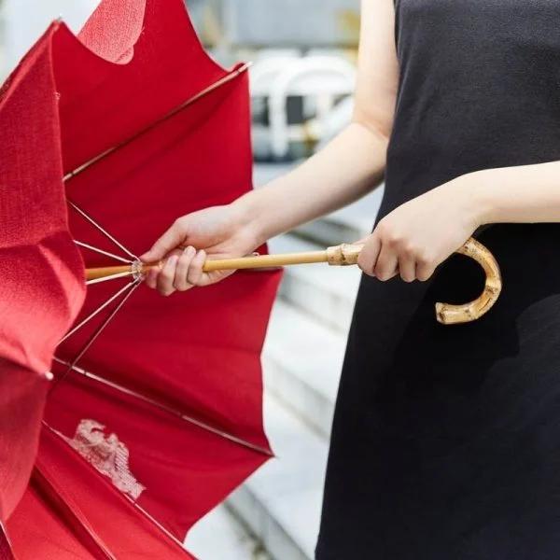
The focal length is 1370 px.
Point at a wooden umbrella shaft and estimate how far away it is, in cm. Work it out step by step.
Pixel: (341, 260)
Opposite edges: (86, 272), (500, 283)
Span in pixels = √((500 − 86)² + (283 − 272)²) = 414 px
True span ≈ 31.0 cm
Distance = focal length × true span / span in pixels = 1370 × 31.0 / 414 = 102.6 cm
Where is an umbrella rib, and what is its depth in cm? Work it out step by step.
Pixel: (166, 408)
Opposite edges: (56, 359), (273, 455)
Span in pixels = √((273 − 56)² + (455 − 359)²) = 237 px
True span ≈ 22.5 cm
Distance = focal length × true span / span in pixels = 1370 × 22.5 / 237 = 130.1 cm
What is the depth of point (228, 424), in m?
1.308
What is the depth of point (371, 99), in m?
1.171
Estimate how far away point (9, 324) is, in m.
0.924
